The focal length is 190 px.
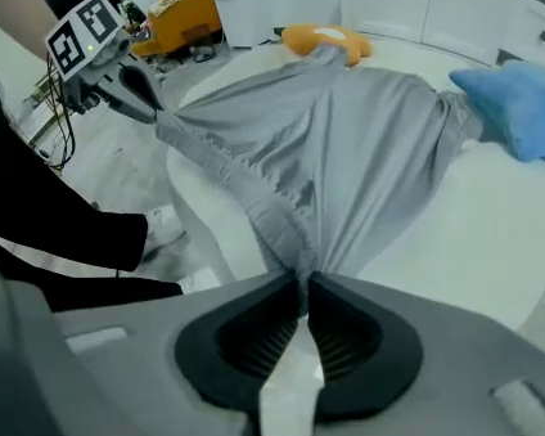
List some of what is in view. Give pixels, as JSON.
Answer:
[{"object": "blue cushion", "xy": [532, 118]}, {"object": "shorts", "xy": [328, 151]}]

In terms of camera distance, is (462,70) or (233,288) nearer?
(233,288)

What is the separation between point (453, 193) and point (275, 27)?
5.722ft

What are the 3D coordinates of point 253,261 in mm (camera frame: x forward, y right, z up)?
(242, -23, -53)

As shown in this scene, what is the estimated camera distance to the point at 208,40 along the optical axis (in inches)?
47.19

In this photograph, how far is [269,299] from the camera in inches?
3.47

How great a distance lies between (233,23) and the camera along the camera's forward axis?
3.335 ft

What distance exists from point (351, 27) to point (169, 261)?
106.2 centimetres

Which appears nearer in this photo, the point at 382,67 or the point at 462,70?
the point at 462,70

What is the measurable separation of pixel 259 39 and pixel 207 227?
5.217 ft

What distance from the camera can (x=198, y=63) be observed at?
48.45 inches

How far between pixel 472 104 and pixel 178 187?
1.919ft

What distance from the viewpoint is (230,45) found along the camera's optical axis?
1218 mm

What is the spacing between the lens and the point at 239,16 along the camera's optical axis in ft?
3.06

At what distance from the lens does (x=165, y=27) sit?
982 millimetres

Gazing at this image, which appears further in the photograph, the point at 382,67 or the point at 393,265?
the point at 382,67

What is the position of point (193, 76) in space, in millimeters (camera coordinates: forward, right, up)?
(1112, -594, 957)

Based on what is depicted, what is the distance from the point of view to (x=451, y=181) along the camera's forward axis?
173mm
